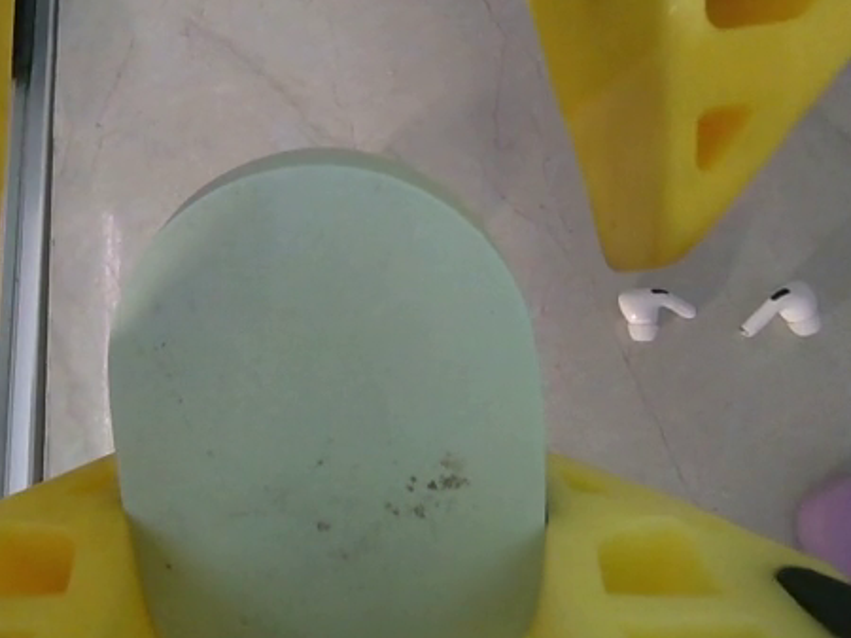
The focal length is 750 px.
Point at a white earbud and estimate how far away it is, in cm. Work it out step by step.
Position in the image: (642, 305)
Endpoints: (626, 320), (679, 299)
Size in pixels = √((679 - 626)² + (320 - 299)²) = 57 px
Real size ≈ 2.5 cm
Depth = focal length × real size / size in pixels = 750 × 2.5 / 57 = 32.9 cm
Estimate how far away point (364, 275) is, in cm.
6.4
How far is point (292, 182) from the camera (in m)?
0.062
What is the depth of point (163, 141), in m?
0.372
